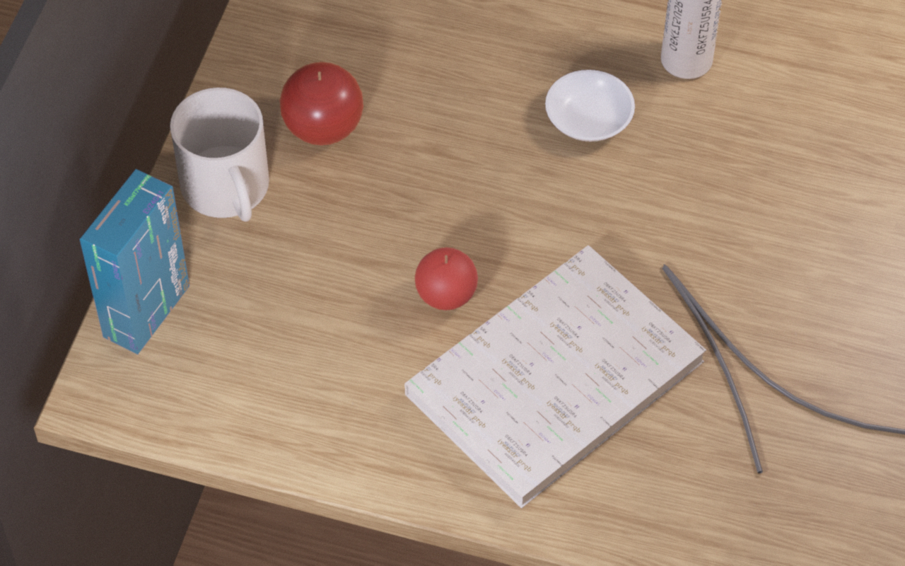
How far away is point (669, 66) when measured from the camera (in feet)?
7.490

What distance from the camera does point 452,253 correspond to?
2105 mm

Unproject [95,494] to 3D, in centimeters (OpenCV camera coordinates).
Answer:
(-40.3, 23.8, 252.5)

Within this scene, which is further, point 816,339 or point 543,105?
point 543,105

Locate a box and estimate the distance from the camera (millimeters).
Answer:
[136,261], 2010 millimeters

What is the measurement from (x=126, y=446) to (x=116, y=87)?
0.408 meters

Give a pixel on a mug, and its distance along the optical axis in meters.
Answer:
(220, 136), 2.223 meters

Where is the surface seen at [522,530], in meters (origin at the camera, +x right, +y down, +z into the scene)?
(0.062, 0.221, 2.002)

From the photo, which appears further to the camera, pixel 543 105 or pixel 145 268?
pixel 543 105

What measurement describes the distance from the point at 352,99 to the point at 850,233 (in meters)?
0.503

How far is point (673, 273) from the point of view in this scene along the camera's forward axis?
215.1cm

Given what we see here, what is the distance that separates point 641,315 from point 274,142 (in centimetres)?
41.8

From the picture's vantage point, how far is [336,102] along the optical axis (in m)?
2.187

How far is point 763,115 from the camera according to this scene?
7.430 feet

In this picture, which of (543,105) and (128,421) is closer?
(128,421)

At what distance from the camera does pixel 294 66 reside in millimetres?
2299

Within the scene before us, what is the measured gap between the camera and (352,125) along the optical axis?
87.00 inches

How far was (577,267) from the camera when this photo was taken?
7.006 feet

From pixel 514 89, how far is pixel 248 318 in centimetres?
37.8
